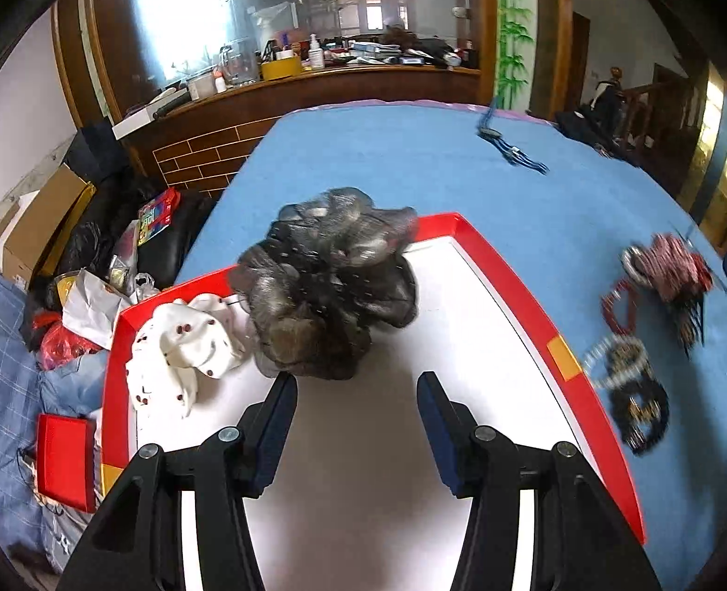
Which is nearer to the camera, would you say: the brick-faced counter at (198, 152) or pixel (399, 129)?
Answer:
Pixel (399, 129).
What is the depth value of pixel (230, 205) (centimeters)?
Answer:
29.9 cm.
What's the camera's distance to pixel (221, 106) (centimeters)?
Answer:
62.0 cm.
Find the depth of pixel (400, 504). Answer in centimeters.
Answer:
10.5 cm.
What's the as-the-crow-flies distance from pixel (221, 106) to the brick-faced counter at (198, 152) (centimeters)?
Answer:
19.7 cm.
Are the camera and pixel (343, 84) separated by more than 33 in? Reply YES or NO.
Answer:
NO.
